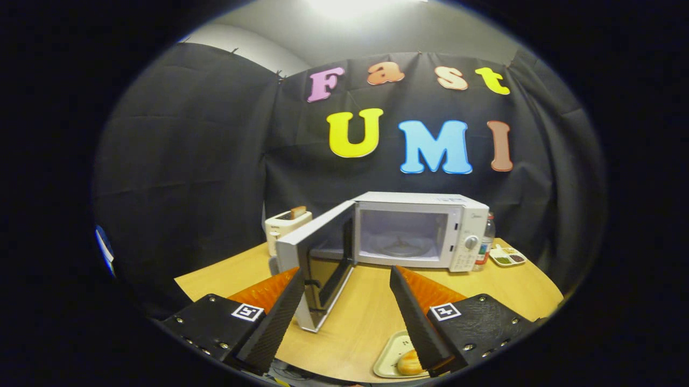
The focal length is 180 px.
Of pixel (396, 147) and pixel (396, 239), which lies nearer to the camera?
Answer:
Pixel (396, 239)
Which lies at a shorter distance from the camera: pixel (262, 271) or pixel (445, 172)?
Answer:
Pixel (262, 271)
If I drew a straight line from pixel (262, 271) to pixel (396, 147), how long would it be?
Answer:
About 805 mm
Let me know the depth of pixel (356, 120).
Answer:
About 840 mm
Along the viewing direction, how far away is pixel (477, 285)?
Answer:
About 332 mm
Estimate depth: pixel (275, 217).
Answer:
About 573 mm
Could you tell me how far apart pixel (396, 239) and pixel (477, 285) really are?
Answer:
About 321 mm
